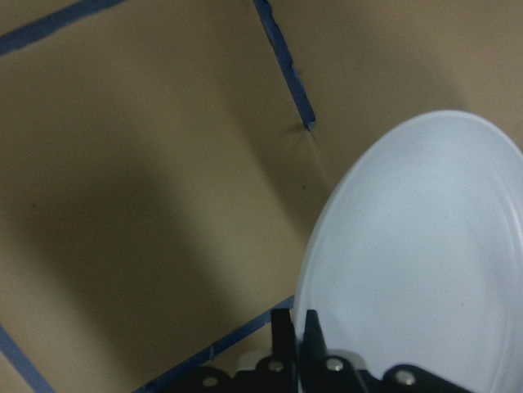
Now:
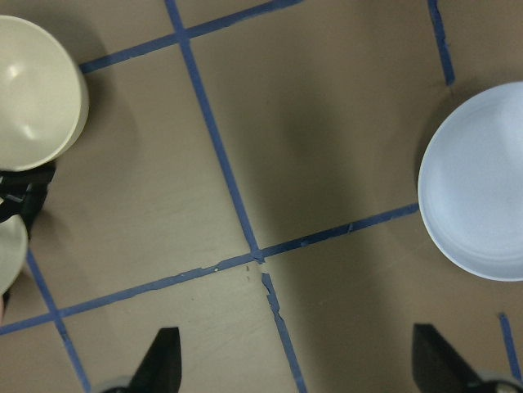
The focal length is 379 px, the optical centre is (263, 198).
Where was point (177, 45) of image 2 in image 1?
out of view
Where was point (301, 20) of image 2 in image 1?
[52, 61]
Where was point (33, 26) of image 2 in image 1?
out of view
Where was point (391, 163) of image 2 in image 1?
[251, 252]
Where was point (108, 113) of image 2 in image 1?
out of view
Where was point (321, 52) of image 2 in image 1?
[103, 111]
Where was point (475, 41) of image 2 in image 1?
[334, 62]
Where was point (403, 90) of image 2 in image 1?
[247, 148]
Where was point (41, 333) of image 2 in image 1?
out of view
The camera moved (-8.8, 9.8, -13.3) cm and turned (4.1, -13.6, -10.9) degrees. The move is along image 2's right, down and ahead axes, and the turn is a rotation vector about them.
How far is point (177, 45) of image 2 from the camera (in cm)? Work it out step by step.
Match in image 1: out of view, so can't triangulate
Depth by eye ~ 37.8 cm
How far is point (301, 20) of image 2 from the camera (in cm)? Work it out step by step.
Match in image 1: (52, 61)
Lens distortion: small
Without the rotation = (52, 61) rotated by (-4.1, 13.6, 10.9) degrees = (184, 76)
Parallax in x = 184 - 301 = -117 px
Pixels from centre = 184 - 263 = -79 px
Depth = (focal length * move right - pixels from centre * move ahead) / parallax = (379 * (-8.8) - (-79) * (-13.3)) / (-117) = (-3335.2 - 1050.7) / (-117) = -4385.9 / (-117) = 37.5 cm
